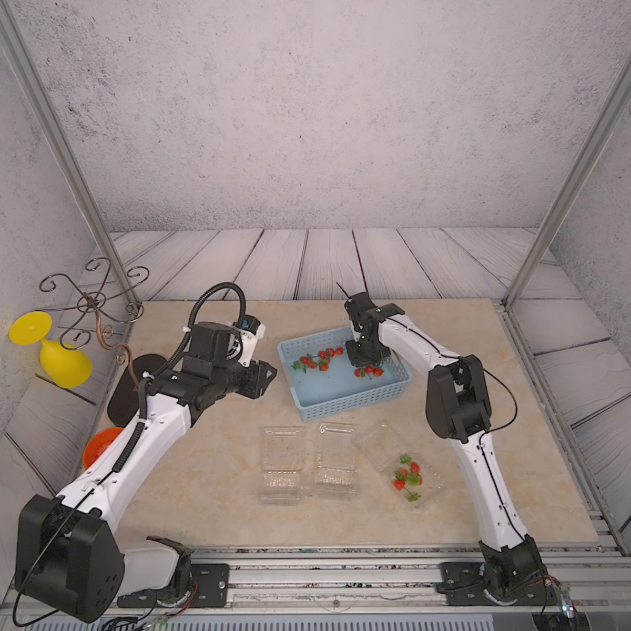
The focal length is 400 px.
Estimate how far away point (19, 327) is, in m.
0.74
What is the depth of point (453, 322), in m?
1.20
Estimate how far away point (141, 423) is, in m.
0.51
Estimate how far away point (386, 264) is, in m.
1.17
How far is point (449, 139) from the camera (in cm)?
90.2
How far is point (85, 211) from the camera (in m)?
0.99
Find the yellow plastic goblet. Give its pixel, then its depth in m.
(65, 363), 0.793 m
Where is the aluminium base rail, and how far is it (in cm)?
(260, 576), 76.4 cm
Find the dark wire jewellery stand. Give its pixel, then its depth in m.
(94, 299), 0.802 m
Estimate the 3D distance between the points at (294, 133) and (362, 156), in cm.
16.7
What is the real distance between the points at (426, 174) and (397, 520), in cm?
79.5
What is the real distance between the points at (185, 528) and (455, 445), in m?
0.56
